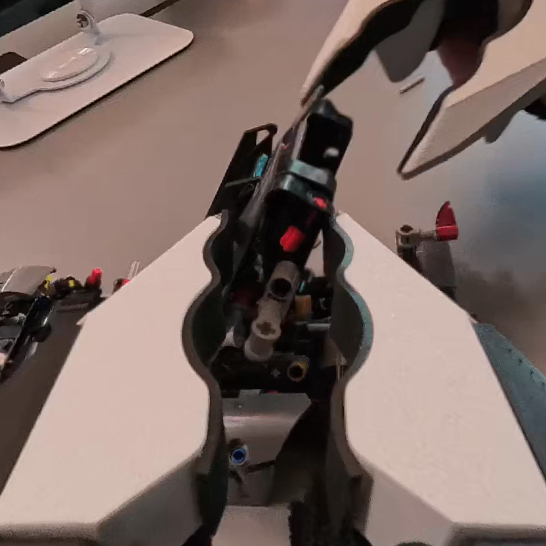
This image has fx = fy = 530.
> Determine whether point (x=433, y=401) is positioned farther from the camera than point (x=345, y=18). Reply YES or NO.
NO
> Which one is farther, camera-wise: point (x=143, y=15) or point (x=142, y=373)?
point (x=143, y=15)
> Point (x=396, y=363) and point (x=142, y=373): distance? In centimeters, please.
4.1
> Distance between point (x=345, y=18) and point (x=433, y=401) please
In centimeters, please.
16.1
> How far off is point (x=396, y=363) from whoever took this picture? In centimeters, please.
8.5
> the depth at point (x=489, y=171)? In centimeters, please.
31.5
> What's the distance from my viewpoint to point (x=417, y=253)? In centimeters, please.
22.8
